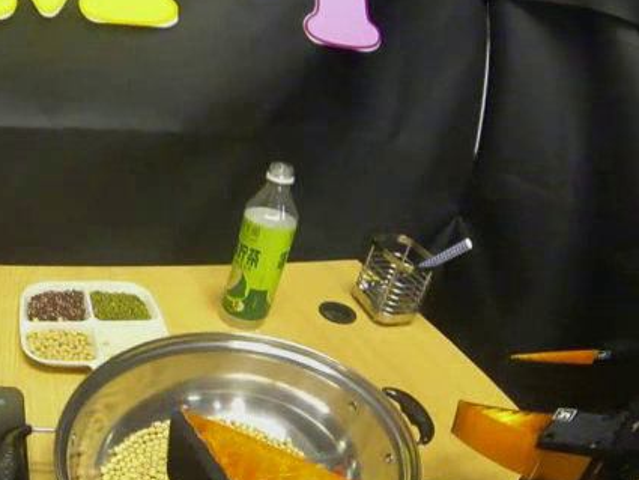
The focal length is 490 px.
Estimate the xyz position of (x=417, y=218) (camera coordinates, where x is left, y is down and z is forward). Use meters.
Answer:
(-0.240, -0.051, 1.137)

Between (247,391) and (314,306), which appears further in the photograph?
(314,306)

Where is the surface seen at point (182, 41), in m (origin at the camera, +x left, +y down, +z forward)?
(0.180, -0.340, 0.653)

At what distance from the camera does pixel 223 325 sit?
558 millimetres

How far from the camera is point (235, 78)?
0.724m

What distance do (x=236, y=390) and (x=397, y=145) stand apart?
0.752m

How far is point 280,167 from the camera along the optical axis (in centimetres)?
52.1

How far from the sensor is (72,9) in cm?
54.1

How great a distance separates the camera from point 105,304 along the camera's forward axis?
494 millimetres

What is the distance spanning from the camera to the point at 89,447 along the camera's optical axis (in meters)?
0.268

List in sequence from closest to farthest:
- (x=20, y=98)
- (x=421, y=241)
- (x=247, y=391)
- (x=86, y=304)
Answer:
(x=247, y=391) → (x=86, y=304) → (x=20, y=98) → (x=421, y=241)

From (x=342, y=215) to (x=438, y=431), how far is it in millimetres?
574

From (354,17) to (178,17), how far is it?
0.353m

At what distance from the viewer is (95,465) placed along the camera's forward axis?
264 mm

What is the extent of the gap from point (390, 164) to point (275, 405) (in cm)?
72.4

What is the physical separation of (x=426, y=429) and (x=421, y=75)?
793mm

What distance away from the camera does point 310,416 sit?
15.42 inches

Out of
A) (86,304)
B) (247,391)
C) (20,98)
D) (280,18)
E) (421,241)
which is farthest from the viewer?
(421,241)

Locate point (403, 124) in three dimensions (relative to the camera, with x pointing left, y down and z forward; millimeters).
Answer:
(-198, -260, 996)

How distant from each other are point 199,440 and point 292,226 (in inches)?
15.97

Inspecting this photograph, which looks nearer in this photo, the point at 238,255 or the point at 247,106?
the point at 238,255

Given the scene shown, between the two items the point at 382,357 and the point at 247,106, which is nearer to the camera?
the point at 382,357

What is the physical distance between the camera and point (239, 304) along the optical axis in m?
0.552
